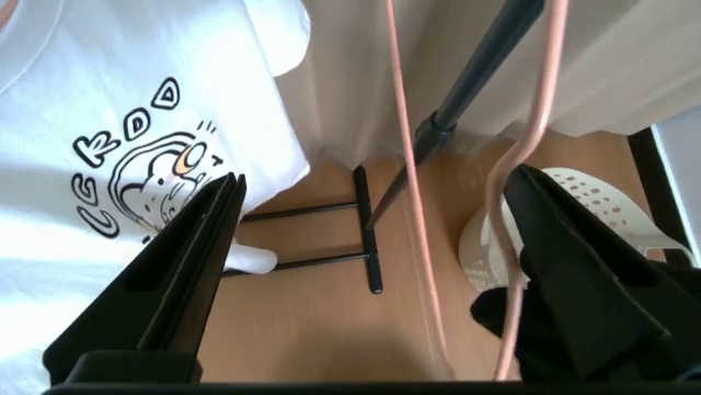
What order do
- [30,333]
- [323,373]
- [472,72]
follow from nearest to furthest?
1. [472,72]
2. [30,333]
3. [323,373]

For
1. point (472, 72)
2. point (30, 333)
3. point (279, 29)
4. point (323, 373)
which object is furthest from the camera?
point (323, 373)

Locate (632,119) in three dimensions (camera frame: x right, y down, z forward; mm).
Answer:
(903, -251, 1126)

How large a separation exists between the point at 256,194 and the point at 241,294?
47.7 cm

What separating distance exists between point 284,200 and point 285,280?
252 millimetres

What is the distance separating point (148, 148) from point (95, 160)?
0.054 metres

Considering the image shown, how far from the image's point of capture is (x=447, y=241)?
1.150 metres

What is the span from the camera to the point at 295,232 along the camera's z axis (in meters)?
1.135

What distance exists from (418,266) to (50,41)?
1047mm

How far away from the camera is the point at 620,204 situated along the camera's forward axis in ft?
2.893

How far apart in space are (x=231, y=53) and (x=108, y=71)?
0.429 ft

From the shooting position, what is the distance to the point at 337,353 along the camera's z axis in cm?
106.4

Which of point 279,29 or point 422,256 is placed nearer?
point 279,29

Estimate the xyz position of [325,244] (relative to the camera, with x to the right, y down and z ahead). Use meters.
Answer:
(-0.071, 0.144, 1.131)

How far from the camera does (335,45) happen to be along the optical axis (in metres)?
0.555

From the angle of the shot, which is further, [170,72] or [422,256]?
[422,256]

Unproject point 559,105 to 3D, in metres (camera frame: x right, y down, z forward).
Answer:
(0.571, -0.250, 0.963)

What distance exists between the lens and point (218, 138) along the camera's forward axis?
45.2cm

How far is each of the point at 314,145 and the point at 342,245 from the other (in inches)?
12.67

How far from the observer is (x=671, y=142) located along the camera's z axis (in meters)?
1.106

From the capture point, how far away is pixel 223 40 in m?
0.341

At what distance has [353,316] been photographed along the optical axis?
1.089m

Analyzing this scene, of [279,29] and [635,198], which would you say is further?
[635,198]
